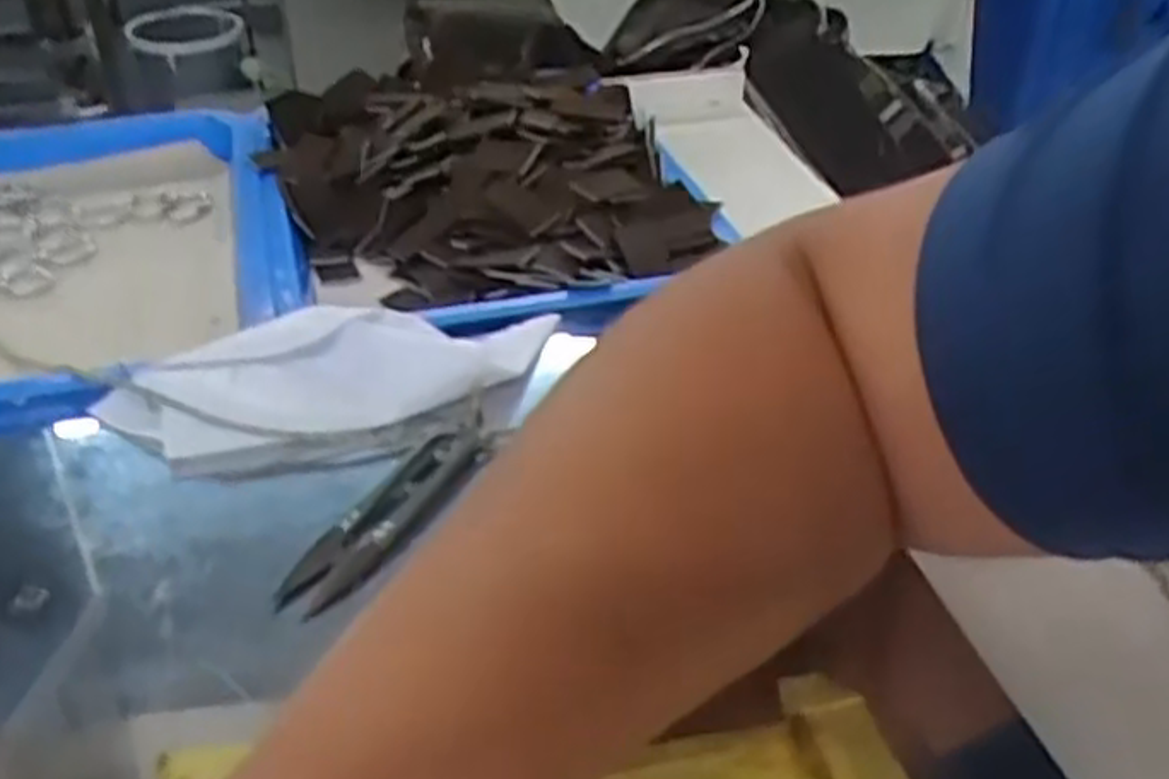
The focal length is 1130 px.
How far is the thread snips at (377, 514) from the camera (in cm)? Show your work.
Edge pixels: (274, 612), (485, 418)
Actual size ~ 10.5 cm
Apparent size = sqrt((485 - 274)**2 + (612 - 418)**2) = 287 px
Depth = focal length * actual size / apparent size = 1130 * 10.5 / 287 = 41.3 cm
